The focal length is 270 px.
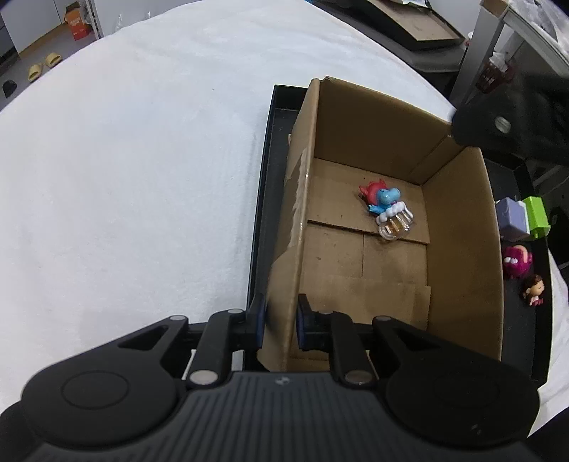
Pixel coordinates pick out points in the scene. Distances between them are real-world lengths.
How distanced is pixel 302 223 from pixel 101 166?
0.802 ft

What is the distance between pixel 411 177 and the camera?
0.787 feet

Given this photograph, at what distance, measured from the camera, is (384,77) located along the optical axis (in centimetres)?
32.8

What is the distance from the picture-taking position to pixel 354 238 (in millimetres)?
225

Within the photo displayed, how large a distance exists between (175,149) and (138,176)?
0.157 ft

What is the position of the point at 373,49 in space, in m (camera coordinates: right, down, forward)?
(0.162, -0.327, 0.356)

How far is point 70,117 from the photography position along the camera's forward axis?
25.5 cm

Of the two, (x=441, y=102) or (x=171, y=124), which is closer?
(x=171, y=124)

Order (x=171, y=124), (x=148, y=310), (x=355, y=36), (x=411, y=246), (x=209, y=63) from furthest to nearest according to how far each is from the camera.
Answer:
(x=355, y=36), (x=209, y=63), (x=171, y=124), (x=411, y=246), (x=148, y=310)

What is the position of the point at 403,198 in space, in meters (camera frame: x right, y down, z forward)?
(0.122, -0.038, 0.241)

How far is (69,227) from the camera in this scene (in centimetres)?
20.5

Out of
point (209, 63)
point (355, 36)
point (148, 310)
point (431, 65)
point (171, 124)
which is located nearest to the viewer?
point (148, 310)

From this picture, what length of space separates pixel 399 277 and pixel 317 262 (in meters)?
0.078

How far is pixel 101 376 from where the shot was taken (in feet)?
0.165

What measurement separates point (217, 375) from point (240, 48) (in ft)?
1.363

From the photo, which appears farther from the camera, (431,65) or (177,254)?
(431,65)

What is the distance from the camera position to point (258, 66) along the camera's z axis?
0.309 m

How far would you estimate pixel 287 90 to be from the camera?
10.00 inches

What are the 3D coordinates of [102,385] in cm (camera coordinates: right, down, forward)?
(-4.4, 3.7, 4.7)

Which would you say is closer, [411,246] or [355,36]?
[411,246]

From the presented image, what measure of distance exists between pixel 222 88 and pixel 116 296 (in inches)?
10.32

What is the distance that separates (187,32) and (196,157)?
0.301 m

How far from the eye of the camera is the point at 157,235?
214mm
